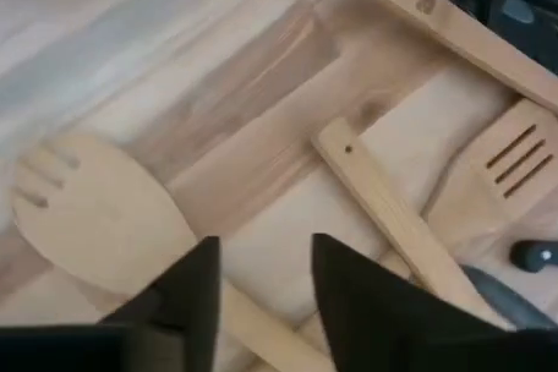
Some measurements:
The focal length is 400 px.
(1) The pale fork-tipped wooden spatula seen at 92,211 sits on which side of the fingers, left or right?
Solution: left
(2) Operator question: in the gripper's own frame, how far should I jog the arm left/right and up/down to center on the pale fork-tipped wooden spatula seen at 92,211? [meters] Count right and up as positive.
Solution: (-0.08, -0.02)
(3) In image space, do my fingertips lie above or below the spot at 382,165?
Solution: below
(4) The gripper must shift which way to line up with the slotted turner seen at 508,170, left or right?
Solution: right
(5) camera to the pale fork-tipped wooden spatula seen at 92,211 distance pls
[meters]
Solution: 0.19
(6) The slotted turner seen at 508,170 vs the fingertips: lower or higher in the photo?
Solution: higher
